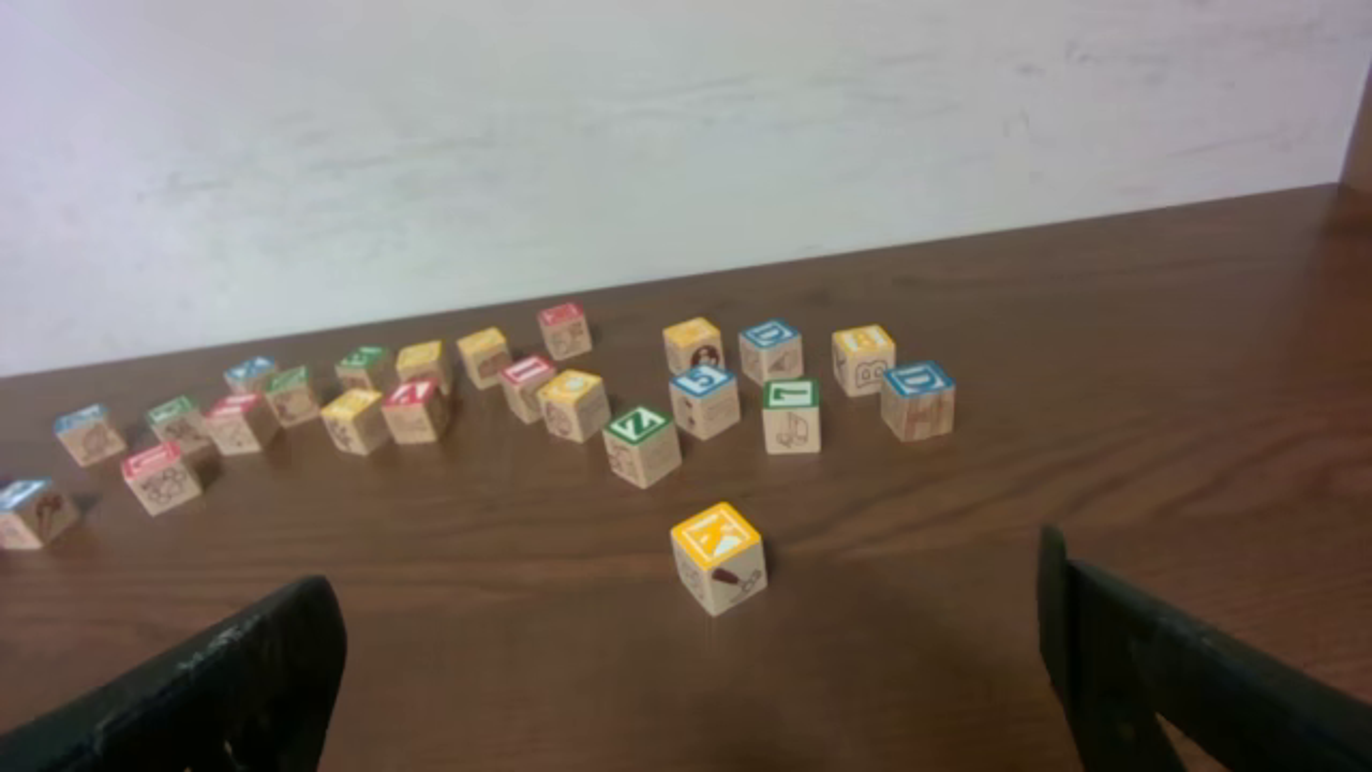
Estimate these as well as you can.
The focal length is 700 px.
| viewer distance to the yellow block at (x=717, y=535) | 302 millimetres. |
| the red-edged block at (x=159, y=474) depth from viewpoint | 420 millimetres. |
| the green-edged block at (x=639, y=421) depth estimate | 382 millimetres. |
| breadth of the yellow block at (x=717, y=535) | 29 millimetres. |
